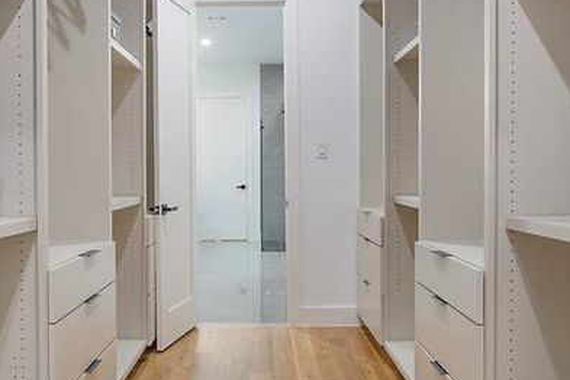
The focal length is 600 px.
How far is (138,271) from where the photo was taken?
3048mm

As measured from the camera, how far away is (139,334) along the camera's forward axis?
3089 millimetres

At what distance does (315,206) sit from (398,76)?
112cm

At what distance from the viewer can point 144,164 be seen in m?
3.03

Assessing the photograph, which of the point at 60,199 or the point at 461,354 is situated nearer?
the point at 461,354

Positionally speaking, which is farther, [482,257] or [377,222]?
[377,222]

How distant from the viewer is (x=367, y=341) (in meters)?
3.51

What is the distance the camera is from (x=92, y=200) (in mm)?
2194

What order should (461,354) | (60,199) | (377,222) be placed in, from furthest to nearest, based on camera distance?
1. (377,222)
2. (60,199)
3. (461,354)

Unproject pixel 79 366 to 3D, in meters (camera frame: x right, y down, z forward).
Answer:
(-0.64, 0.55, 1.86)

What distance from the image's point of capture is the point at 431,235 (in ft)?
7.35

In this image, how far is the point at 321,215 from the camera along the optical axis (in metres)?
3.91

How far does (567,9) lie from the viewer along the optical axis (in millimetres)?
1662

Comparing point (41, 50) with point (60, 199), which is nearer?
point (41, 50)

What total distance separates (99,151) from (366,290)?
197 centimetres

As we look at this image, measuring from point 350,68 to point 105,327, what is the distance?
2.39 meters

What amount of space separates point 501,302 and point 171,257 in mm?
1983

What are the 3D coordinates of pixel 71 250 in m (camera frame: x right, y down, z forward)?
(-0.70, 0.20, 1.96)

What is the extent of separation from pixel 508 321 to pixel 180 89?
2248mm

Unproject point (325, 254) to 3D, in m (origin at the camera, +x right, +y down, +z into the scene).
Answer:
(0.25, 0.41, 3.91)

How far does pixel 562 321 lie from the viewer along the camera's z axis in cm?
166

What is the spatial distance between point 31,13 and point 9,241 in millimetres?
611

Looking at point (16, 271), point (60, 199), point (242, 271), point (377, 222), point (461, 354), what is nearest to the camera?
point (16, 271)
